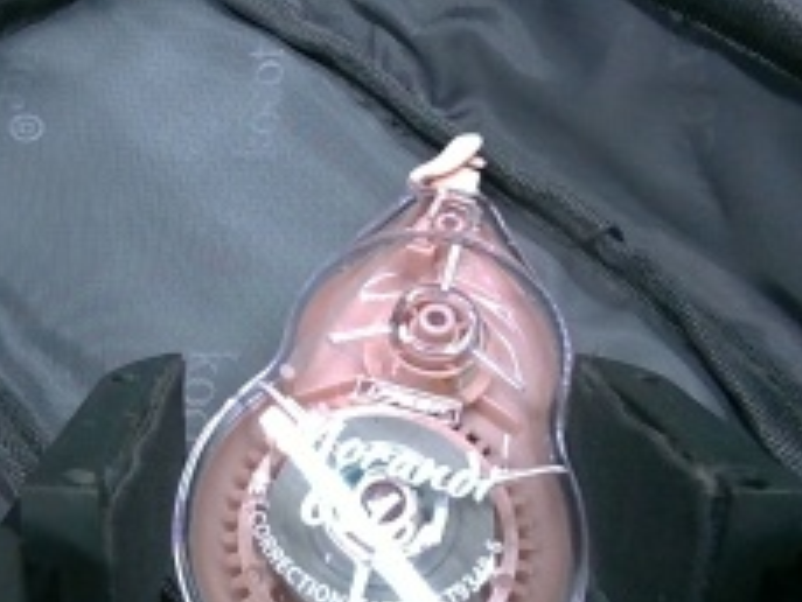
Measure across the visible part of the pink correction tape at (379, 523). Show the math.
True size ~ 4.2 cm
Opposite edges: (276, 356), (582, 573)
Size in pixels = sqrt((582 - 276)**2 + (573 - 356)**2) = 375 px
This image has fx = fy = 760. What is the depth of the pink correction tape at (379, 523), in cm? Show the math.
Distance from the camera = focal length * true size / size in pixels = 760 * 4.2 / 375 = 8.5 cm
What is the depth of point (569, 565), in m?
0.08
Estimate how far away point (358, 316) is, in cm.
9.3
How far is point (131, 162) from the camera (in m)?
0.14
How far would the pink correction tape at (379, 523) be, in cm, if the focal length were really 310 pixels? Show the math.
Distance from the camera = focal length * true size / size in pixels = 310 * 4.2 / 375 = 3.5 cm
